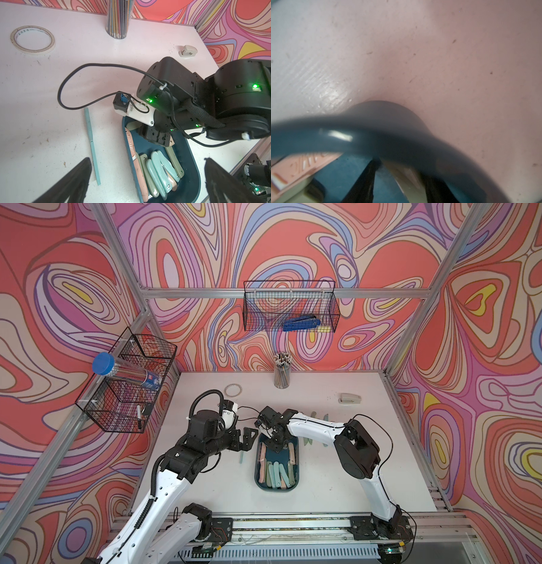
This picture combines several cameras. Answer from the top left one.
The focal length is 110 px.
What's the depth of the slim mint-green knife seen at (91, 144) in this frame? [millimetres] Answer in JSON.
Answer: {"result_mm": 284}
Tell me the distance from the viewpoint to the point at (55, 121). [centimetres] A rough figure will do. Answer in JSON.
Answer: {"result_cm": 29}
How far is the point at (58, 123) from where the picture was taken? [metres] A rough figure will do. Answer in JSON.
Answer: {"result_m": 0.29}
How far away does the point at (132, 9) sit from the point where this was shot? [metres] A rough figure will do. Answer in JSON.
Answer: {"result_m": 0.38}
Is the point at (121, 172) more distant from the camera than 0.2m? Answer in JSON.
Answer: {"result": true}
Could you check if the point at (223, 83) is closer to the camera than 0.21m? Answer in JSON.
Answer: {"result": true}
